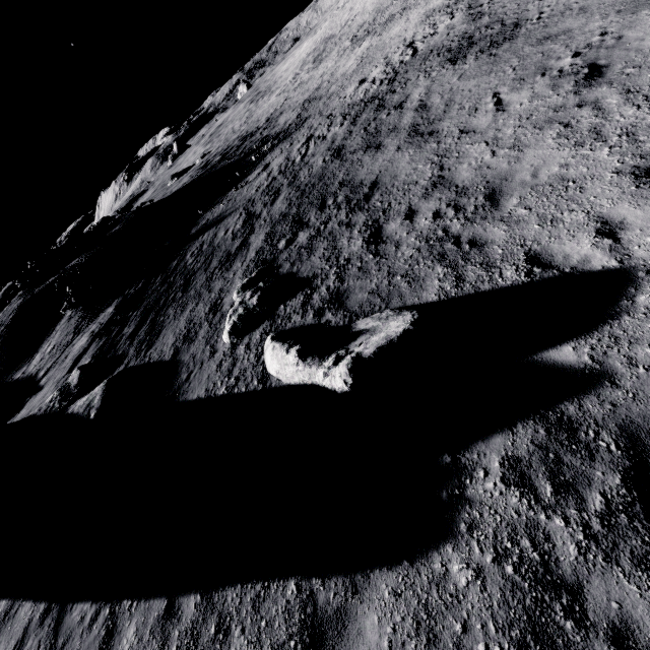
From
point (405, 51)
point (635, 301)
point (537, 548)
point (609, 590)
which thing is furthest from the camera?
point (405, 51)

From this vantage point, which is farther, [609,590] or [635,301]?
[635,301]

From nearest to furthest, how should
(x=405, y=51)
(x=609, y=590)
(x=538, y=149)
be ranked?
(x=609, y=590) → (x=538, y=149) → (x=405, y=51)

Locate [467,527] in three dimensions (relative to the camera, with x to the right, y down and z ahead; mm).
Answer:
(1658, 2354, 3775)

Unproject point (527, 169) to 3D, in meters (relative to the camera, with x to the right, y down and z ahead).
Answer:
(4.29, -3.30, 6.88)

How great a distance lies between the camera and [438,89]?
12008mm

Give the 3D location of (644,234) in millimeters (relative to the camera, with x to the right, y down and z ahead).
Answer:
(4638, -1320, 4719)

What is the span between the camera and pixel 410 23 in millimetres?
21172

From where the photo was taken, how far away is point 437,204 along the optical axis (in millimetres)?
7922

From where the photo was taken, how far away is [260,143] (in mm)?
25422

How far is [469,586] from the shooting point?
11.4 feet

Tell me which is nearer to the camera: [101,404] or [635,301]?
[635,301]

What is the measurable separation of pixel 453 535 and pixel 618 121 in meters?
7.95

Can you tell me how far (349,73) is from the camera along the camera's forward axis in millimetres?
23359

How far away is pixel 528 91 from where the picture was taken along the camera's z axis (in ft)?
28.0

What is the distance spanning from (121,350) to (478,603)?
45.3 feet

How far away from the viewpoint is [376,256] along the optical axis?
7965 mm

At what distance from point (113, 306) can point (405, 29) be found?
24783 millimetres

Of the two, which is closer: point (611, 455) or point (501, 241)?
point (611, 455)

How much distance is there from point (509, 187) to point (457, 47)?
11.1m

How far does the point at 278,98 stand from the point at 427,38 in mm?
33381

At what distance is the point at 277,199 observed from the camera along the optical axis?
14.5 m

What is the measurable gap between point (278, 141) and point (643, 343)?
23.1 meters
